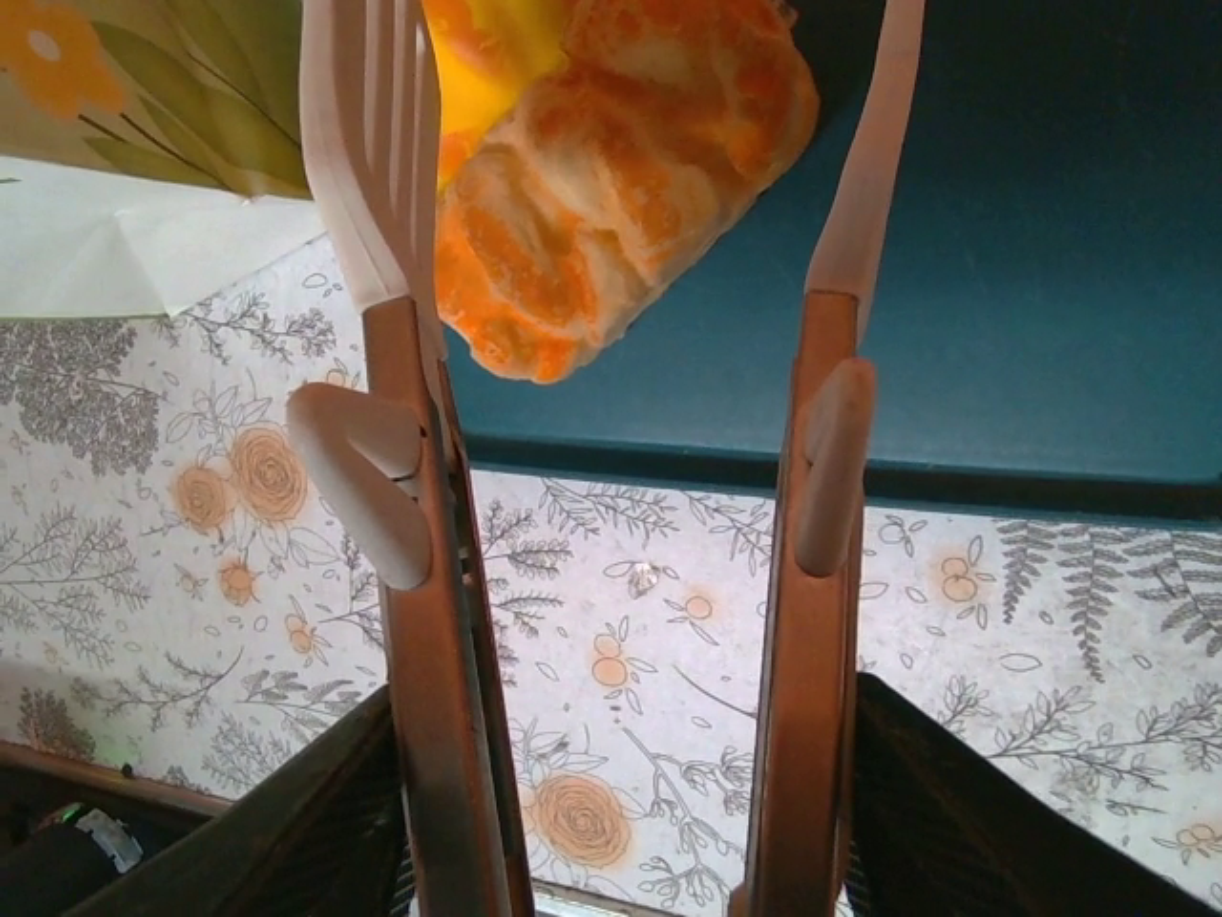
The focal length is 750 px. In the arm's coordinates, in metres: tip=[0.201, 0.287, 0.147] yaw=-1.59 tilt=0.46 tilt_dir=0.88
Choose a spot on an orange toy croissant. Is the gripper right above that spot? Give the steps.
Orange toy croissant: pixel (611, 190)
Where the gripper would land: (785, 499)
Offset right in the image ≈ -0.034 m
Offset up in the image ≈ 0.078 m
Image right, in the arm's axes = (cos(yaw), sin(yaw)) = (cos(-1.59), sin(-1.59)) = (-0.019, -1.000)
Image up, in the arm's axes = (-sin(yaw), cos(yaw)) = (1.000, -0.019)
Move = offset right × image right + offset up × image up = -0.034 × (-0.019, -1.000) + 0.078 × (1.000, -0.019) = (0.079, 0.033) m
Goal = tip + move = (0.201, 0.287) + (0.079, 0.033) = (0.280, 0.320) m
Distance to move = √(0.079² + 0.033²) = 0.086 m
Lined up (within 0.02 m)? 0.086 ≥ 0.02, so no
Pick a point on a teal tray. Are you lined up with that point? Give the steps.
Teal tray: pixel (1032, 287)
Where the gripper would land: (785, 499)
Offset right in the image ≈ 0.058 m
Offset up in the image ≈ 0.056 m
Image right, in the arm's axes = (cos(yaw), sin(yaw)) = (cos(-1.59), sin(-1.59)) = (-0.019, -1.000)
Image up, in the arm's axes = (-sin(yaw), cos(yaw)) = (1.000, -0.019)
Move = offset right × image right + offset up × image up = 0.058 × (-0.019, -1.000) + 0.056 × (1.000, -0.019) = (0.055, -0.059) m
Goal = tip + move = (0.201, 0.287) + (0.055, -0.059) = (0.256, 0.228) m
Distance to move = √(0.055² + (-0.059)²) = 0.081 m
Lined up (within 0.02 m)? 0.081 ≥ 0.02, so no
